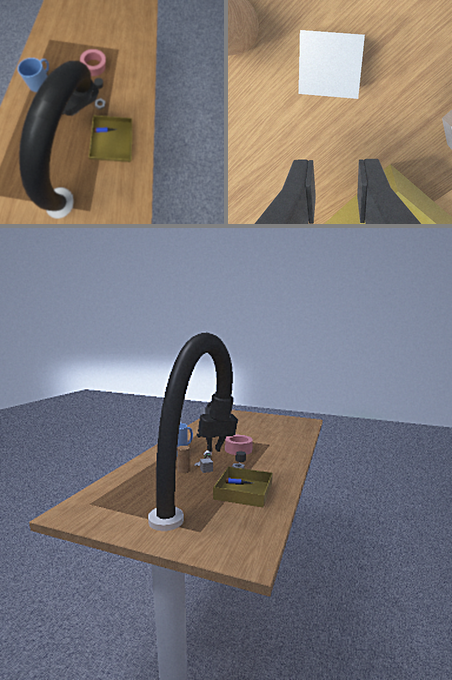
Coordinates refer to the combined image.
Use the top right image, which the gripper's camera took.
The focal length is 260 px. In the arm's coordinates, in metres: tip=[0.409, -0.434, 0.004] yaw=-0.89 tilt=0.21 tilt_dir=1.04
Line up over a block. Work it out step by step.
Block: pixel (330, 64)
Where the gripper would land: (343, 119)
Error right in the picture ≈ -0.007 m
Error up in the picture ≈ 0.045 m
Picture right, in the arm's axes = (cos(yaw), sin(yaw)) = (cos(-0.89), sin(-0.89)) = (0.629, -0.777)
Picture up, in the arm's axes = (-sin(yaw), cos(yaw)) = (0.777, 0.629)
Move = error right × picture right + error up × picture up = -0.007 × (0.629, -0.777) + 0.045 × (0.777, 0.629) = (0.031, 0.034) m
New position = tip + move = (0.409, -0.434) + (0.031, 0.034) = (0.440, -0.400) m
Distance to move = √(0.031² + 0.034²) = 0.046 m
Lined up already (within 0.02 m)? 0.046 ≥ 0.02, so no
